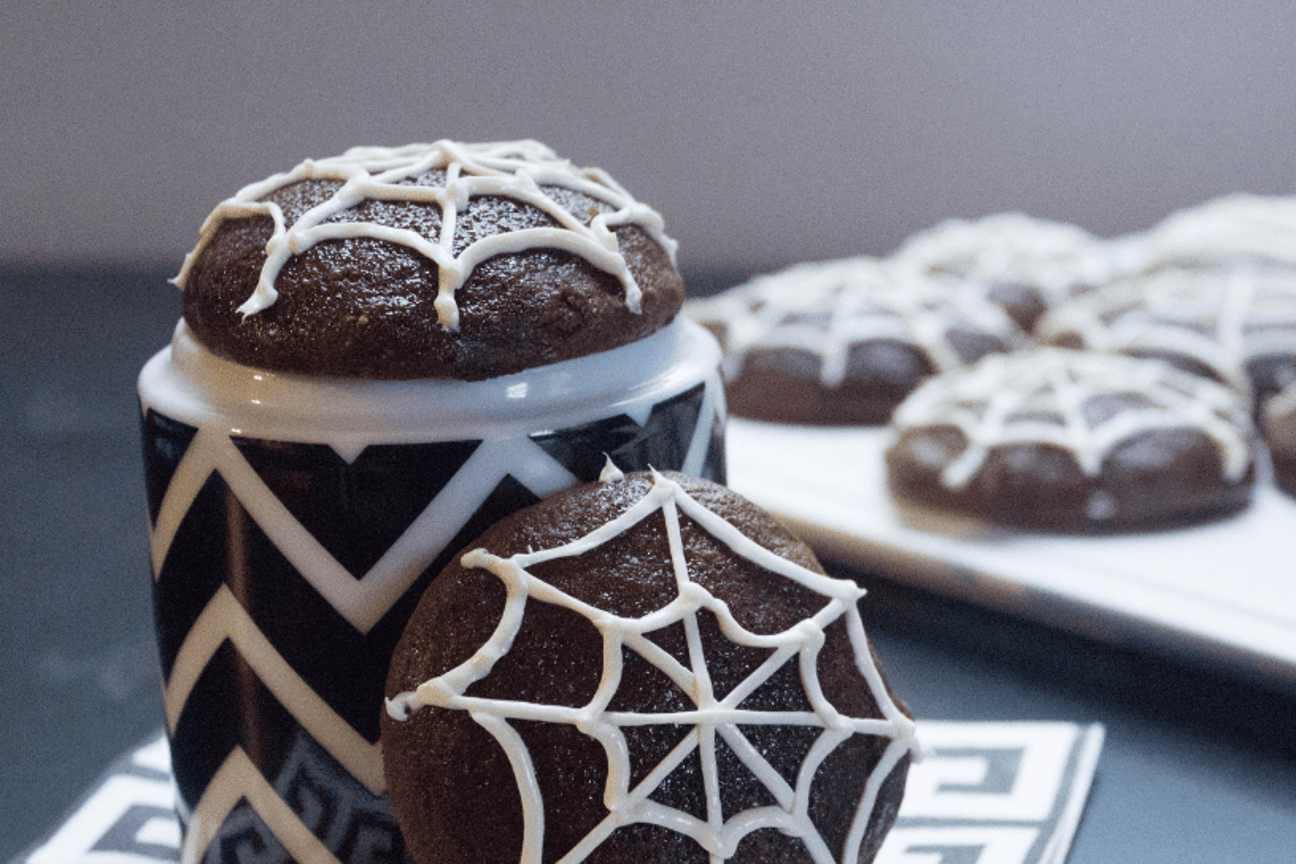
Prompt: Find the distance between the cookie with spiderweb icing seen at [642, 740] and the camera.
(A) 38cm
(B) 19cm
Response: (A)

